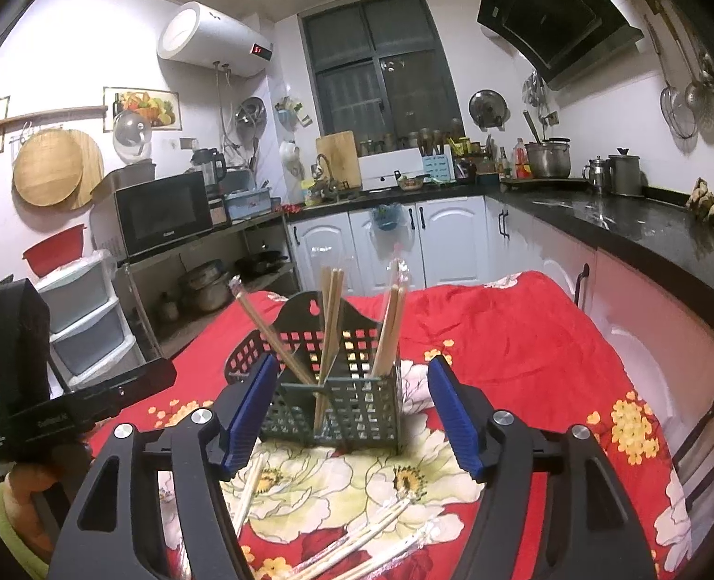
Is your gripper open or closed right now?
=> The gripper is open.
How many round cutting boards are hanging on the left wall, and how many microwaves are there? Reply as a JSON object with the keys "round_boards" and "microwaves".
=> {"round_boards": 2, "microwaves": 1}
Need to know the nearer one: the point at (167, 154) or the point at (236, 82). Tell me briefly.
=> The closer one is the point at (167, 154).
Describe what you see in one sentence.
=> A gripper reaches over a table with a red floral tablecloth, where a dark green plastic basket holds chopsticks and more chopsticks lie in front, in a kitchen with white cabinets and a dark countertop.
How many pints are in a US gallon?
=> Eight pints
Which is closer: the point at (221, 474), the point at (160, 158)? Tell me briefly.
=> The closer one is the point at (221, 474).
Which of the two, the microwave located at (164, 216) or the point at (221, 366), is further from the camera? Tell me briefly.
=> My answer is the microwave located at (164, 216).
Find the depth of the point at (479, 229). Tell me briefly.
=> Estimated at 5.0 feet.
